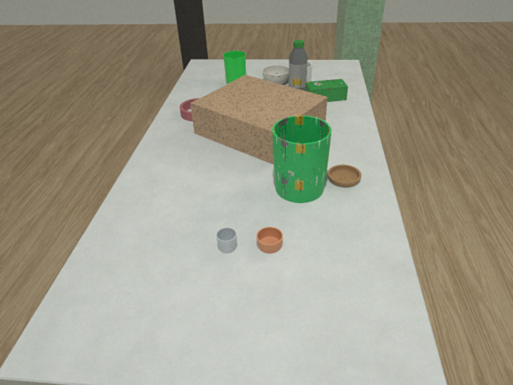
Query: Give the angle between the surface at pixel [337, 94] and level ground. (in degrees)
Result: about 90 deg
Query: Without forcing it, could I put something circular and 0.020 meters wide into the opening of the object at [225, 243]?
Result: yes
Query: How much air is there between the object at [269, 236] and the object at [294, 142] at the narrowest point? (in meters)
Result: about 0.101 meters
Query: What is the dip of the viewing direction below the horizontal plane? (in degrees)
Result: about 37 deg
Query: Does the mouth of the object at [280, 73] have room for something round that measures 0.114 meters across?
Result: no
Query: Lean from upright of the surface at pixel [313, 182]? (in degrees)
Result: about 3 deg
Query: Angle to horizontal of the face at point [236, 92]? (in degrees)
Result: about 0 deg
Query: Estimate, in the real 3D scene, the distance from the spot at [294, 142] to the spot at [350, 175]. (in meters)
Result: about 0.202 meters
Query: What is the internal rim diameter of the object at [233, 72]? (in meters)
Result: about 0.065 meters
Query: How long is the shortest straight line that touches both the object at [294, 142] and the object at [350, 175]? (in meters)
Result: about 0.015 meters
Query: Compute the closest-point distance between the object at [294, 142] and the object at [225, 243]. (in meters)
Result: about 0.147 meters
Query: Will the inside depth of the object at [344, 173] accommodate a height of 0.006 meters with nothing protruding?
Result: yes
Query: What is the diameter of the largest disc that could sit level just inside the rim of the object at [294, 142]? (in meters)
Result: about 0.102 meters
